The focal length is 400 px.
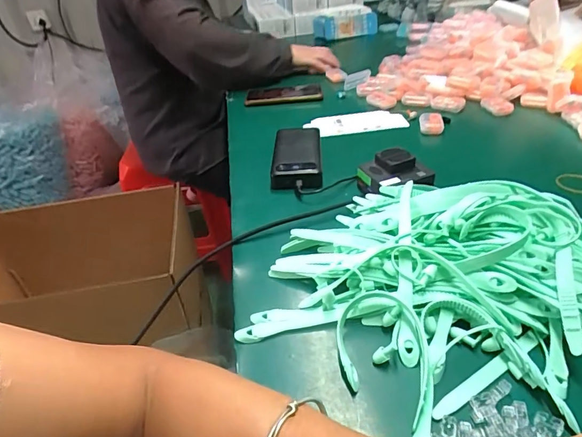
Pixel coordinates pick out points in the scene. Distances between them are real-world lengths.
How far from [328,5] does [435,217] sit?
3.241 feet

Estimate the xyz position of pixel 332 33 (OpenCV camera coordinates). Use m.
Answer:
(0.114, -0.508, 1.109)

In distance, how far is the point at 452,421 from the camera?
0.953 feet

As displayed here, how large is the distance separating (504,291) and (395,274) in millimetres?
93

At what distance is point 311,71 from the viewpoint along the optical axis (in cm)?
92.8

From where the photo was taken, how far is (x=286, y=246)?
454mm

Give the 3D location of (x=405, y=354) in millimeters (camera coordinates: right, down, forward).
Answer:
(95, 113, 336)

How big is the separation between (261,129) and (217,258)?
0.793 metres

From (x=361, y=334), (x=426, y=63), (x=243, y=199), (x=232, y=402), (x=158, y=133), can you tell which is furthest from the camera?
(x=158, y=133)

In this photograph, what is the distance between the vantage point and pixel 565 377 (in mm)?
307

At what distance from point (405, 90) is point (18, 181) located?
1.645m

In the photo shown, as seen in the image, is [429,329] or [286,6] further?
[286,6]

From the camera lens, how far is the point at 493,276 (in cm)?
35.4

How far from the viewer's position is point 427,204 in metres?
0.423

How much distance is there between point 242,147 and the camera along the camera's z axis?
698mm

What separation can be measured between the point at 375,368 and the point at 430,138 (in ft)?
1.444

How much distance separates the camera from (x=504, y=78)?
74.1 centimetres

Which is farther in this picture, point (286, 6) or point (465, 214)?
point (286, 6)

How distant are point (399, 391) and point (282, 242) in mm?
209

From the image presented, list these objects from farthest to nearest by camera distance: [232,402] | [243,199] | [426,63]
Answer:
[426,63] > [243,199] > [232,402]

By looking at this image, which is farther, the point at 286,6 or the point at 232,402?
the point at 286,6

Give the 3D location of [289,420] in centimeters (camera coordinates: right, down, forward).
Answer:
(-0.1, 11.4, 22.7)

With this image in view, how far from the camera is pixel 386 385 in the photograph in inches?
12.72
